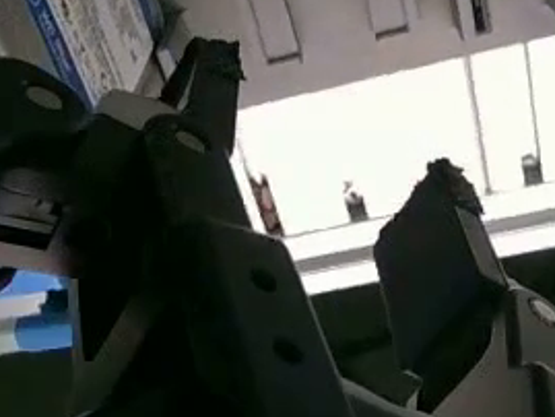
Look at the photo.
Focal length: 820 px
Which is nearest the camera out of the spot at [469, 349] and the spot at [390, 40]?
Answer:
the spot at [469, 349]
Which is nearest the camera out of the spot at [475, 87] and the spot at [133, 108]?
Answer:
the spot at [133, 108]
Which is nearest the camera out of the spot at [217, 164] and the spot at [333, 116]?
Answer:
the spot at [217, 164]
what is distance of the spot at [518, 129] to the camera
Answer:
0.356 metres
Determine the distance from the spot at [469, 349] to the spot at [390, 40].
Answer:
0.217 metres
